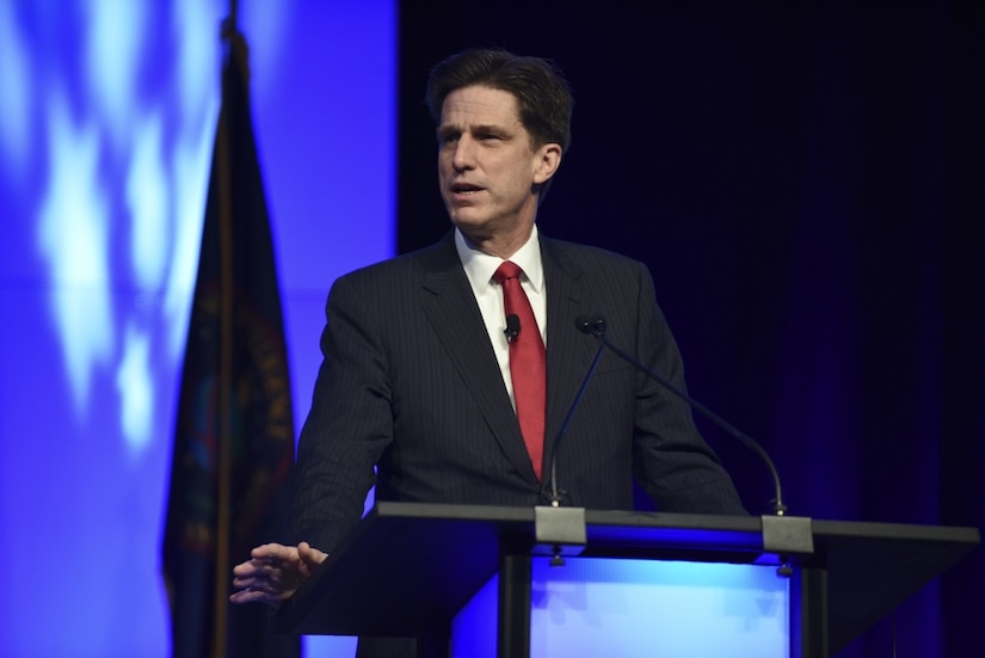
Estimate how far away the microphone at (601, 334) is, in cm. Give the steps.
Opposite edges: (586, 315), (786, 510)
Real size across the line of sight ≈ 33.5 cm
Apparent size = sqrt((786 - 586)^2 + (510 - 315)^2) = 279 px
Focal length ≈ 6360 px
Depth = focal length * real size / apparent size = 6360 * 33.5 / 279 = 763.7 cm
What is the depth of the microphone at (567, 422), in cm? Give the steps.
Opposite edges: (595, 320), (554, 506)
Real size across the line of sight ≈ 22.0 cm
Apparent size = sqrt((595 - 554)^2 + (506 - 320)^2) = 190 px
Depth = focal length * real size / apparent size = 6360 * 22.0 / 190 = 736.4 cm
